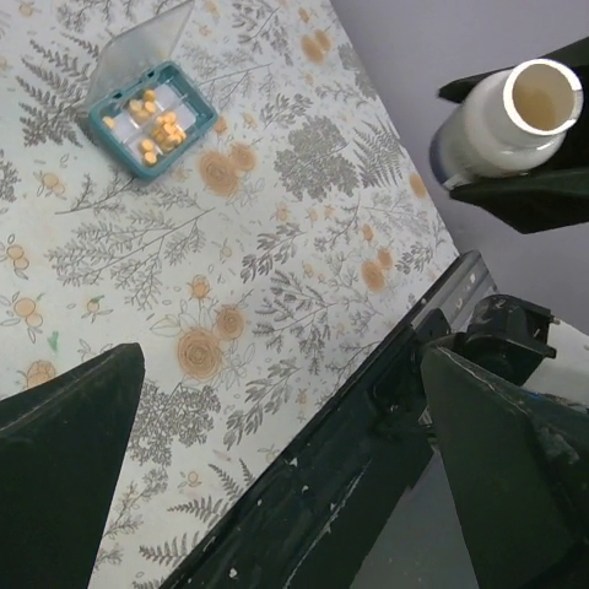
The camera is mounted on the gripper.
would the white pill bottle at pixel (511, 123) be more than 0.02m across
yes
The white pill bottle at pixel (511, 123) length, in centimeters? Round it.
It comes to about 8cm.
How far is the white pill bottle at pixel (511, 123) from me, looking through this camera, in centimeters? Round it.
21cm.
